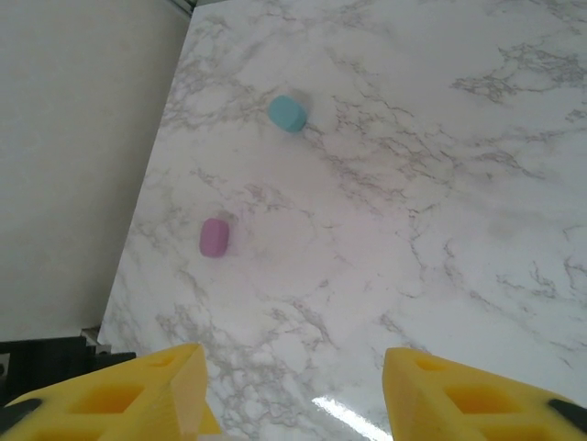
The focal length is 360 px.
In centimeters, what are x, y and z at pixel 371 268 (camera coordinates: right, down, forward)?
(8.9, 5.2, 41.8)

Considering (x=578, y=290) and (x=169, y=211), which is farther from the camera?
(x=169, y=211)

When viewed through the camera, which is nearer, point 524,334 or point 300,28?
point 524,334

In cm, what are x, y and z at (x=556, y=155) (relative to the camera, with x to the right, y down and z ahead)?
(24.4, -6.3, 33.3)

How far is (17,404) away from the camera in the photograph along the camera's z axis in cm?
6.3

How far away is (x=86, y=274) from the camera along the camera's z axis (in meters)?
0.735

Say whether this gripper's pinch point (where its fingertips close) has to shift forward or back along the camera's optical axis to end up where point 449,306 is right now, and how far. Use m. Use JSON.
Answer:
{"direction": "forward", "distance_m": 0.270}

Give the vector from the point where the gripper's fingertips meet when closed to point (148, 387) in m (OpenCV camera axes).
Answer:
(-0.028, -0.004, -0.025)

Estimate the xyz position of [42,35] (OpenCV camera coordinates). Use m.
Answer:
(-0.417, -0.312, 0.596)

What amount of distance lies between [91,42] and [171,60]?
0.168 m

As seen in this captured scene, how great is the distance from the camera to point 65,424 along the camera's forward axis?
0.058m

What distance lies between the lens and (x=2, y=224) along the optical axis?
1.985ft

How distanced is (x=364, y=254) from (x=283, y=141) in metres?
0.210

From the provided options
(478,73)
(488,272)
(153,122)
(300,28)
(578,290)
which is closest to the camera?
(578,290)

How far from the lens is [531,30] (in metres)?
0.364

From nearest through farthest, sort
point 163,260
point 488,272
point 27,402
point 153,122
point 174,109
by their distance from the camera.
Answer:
point 27,402, point 488,272, point 163,260, point 174,109, point 153,122

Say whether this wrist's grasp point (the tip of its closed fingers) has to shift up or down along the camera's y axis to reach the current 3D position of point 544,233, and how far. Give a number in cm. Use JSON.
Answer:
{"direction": "up", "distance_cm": 2.6}

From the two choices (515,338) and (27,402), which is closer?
(27,402)

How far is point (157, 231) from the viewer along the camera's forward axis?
0.669 metres

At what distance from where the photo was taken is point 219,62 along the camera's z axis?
649mm

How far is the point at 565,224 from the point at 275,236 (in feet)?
1.071

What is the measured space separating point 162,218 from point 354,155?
15.23 inches

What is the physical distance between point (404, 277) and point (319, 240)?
0.391 ft

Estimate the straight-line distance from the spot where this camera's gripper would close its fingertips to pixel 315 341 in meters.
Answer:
0.367

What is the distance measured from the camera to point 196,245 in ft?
1.962

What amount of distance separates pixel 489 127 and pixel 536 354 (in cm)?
22.1

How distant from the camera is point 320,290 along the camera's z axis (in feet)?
1.480
